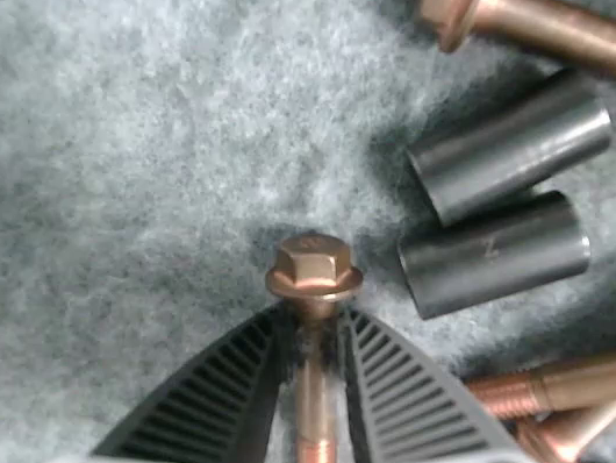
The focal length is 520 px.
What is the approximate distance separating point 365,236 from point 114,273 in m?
0.059

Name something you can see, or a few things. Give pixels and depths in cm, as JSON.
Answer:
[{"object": "copper bolt", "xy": [315, 275], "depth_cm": 10.4}]

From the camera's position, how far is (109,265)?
4.88 inches

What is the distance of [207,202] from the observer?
0.118 m

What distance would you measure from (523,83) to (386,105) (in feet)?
0.091

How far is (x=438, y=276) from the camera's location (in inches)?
4.03

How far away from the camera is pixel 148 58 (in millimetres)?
113

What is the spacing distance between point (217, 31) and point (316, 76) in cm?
2.2

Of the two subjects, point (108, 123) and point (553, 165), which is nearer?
point (553, 165)

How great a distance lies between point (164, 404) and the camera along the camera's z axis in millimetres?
94

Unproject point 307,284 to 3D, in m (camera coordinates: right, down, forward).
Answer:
(0.000, 0.011, 0.105)

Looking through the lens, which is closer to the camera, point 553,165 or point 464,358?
point 553,165

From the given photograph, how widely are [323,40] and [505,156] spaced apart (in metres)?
0.044

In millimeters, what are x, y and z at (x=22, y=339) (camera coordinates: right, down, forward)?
(-70, 26, 131)

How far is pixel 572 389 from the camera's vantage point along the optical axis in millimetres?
104

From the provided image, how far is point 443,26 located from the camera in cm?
9.6

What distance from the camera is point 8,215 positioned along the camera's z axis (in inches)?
4.90
